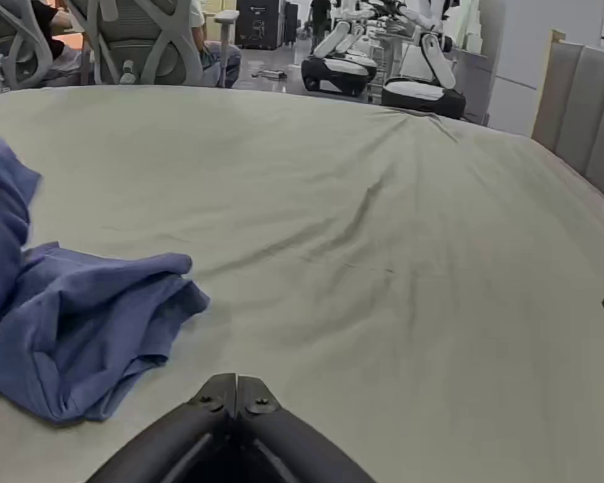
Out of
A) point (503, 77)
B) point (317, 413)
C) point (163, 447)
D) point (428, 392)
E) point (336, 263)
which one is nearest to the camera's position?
point (163, 447)

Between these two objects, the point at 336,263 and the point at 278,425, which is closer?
the point at 278,425

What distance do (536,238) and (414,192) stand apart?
19.9cm

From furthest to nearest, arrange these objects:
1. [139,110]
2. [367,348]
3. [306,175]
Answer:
1. [139,110]
2. [306,175]
3. [367,348]

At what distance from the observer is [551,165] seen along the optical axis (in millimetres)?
778

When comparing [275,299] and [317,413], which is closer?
[317,413]

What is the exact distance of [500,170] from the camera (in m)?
0.664

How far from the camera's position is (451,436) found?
0.209m

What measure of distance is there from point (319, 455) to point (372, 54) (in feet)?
14.688

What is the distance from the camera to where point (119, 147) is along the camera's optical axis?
1.739ft

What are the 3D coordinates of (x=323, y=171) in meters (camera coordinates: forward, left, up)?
(0.530, -0.033, 0.105)

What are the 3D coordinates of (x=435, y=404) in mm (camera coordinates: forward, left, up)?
(229, -100, -117)

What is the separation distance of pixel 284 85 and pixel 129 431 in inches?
153.17

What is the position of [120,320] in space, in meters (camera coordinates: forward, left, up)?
(0.211, 0.120, -0.055)

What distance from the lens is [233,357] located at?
24.1 cm

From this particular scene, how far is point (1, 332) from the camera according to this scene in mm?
162

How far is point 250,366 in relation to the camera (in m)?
0.237

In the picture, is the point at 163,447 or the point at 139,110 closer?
the point at 163,447

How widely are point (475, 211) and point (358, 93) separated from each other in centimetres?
335.1

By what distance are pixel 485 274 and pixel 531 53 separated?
9.970 ft

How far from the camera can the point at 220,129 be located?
65.4 cm

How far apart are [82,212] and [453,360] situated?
41.3cm

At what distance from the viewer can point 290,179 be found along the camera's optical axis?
0.491 m
